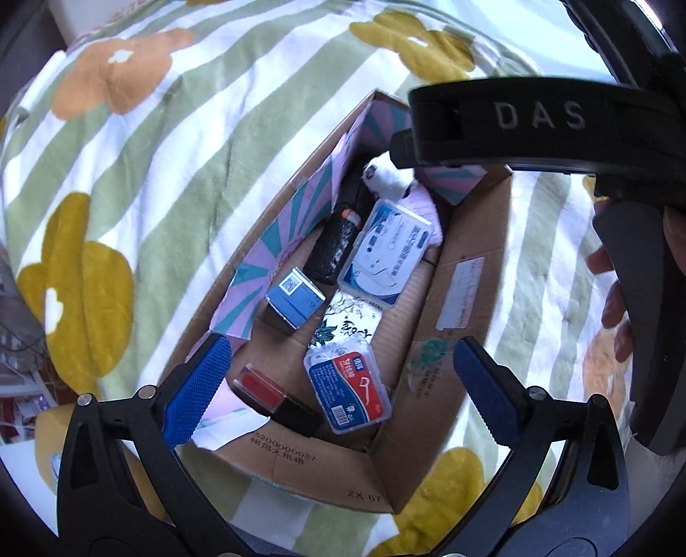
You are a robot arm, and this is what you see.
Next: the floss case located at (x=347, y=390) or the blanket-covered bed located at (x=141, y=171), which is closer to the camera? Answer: The floss case.
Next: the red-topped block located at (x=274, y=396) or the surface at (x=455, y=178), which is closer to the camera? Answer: The red-topped block located at (x=274, y=396).
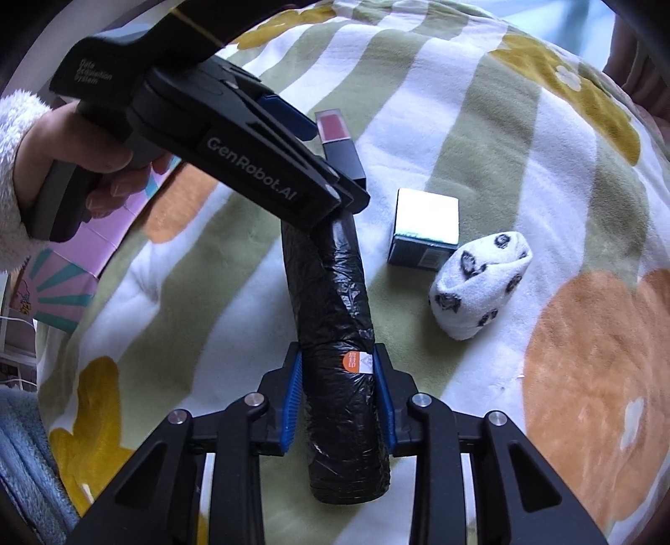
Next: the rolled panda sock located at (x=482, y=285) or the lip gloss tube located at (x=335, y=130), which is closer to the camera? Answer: The rolled panda sock.
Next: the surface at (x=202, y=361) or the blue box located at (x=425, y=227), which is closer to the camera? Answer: The blue box located at (x=425, y=227).
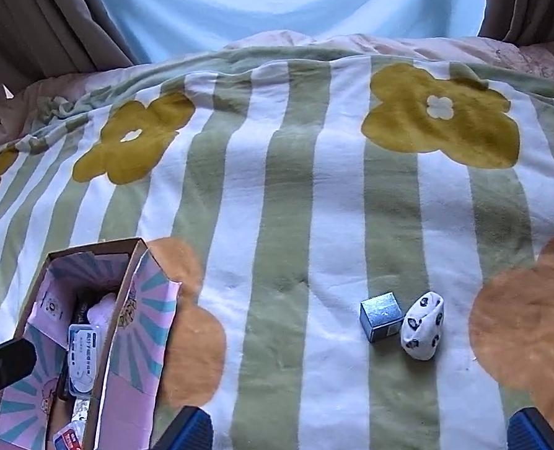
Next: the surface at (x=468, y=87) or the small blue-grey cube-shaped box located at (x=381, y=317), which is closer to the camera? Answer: The small blue-grey cube-shaped box located at (x=381, y=317).
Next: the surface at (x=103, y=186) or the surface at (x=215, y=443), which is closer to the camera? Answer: The surface at (x=215, y=443).
